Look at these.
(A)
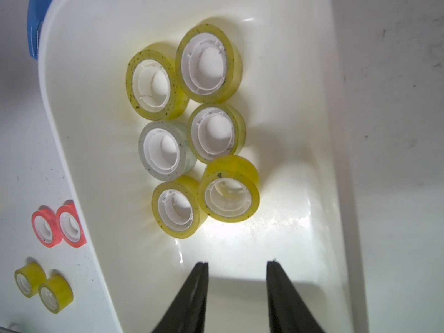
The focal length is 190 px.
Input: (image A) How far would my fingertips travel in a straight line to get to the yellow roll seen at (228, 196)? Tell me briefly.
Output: I estimate 59 mm.
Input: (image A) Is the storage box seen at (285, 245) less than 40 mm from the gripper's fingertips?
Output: No.
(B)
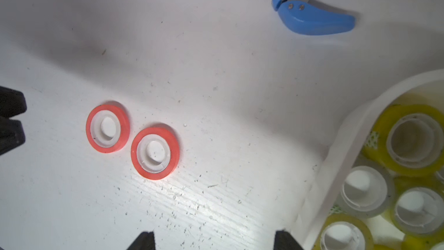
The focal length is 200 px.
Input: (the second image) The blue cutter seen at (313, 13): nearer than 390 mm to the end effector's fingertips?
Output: Yes.
